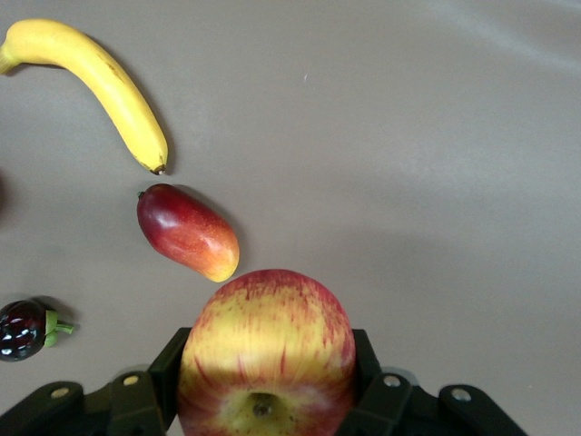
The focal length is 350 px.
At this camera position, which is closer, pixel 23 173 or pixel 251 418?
pixel 251 418

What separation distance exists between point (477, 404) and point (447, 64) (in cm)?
37.7

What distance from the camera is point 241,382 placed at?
114mm

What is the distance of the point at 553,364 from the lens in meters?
0.464

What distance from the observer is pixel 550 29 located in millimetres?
380

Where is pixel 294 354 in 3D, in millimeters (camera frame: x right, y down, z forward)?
(0, 43, 115)

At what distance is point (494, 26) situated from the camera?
37.6cm

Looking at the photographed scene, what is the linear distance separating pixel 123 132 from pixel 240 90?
124 millimetres

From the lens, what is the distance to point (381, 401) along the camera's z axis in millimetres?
100

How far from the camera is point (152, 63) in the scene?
1.181ft

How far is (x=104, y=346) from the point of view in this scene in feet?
1.367

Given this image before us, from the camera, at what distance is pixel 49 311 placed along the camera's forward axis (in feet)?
1.261

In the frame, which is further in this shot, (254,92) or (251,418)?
(254,92)

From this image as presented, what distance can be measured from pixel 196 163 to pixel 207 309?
0.274 meters

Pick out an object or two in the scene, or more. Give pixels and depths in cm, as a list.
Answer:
- banana [103,84]: 32.6 cm
- small dark purple fruit [24,329]: 35.9 cm
- mango [188,232]: 34.2 cm
- apple [266,356]: 11.3 cm

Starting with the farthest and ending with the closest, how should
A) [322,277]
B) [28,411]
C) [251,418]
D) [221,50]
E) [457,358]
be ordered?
1. [457,358]
2. [322,277]
3. [221,50]
4. [251,418]
5. [28,411]

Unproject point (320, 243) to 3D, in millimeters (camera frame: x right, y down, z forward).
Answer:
(32, 25, 410)

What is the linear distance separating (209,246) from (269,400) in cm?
24.3
